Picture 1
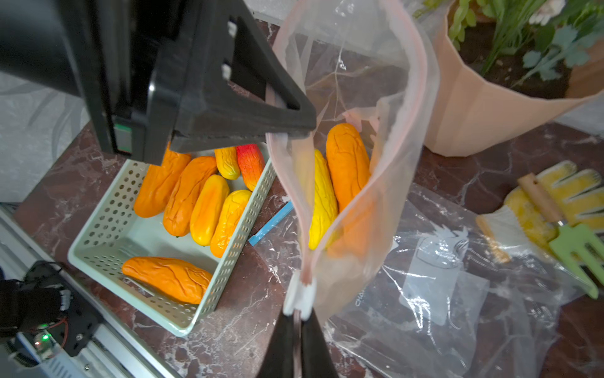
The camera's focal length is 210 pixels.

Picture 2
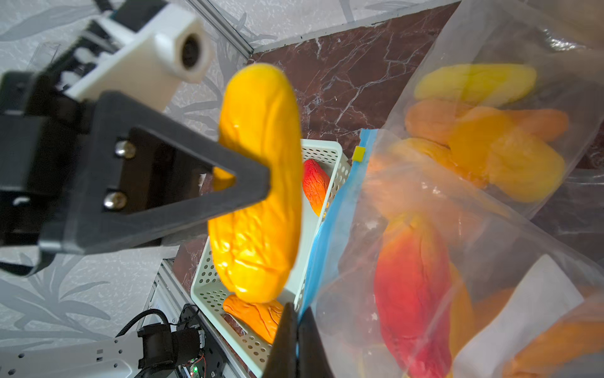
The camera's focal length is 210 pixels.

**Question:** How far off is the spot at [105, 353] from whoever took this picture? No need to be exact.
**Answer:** 359 millimeters

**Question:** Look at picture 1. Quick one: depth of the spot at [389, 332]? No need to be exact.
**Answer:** 342 millimeters

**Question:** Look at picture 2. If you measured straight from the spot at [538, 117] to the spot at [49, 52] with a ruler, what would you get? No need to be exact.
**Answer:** 828 millimeters

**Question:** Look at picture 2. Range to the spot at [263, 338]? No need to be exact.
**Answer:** 349 millimeters

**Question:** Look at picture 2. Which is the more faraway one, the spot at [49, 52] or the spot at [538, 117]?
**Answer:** The spot at [49, 52]

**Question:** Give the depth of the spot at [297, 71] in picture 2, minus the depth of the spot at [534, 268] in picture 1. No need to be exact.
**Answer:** 207 millimeters

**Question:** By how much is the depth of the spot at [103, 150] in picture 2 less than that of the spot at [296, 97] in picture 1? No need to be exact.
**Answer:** 39 millimeters

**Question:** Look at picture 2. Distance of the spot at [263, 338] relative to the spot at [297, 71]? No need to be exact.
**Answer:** 549 millimeters

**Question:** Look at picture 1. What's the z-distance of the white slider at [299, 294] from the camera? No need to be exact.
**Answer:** 87 millimeters

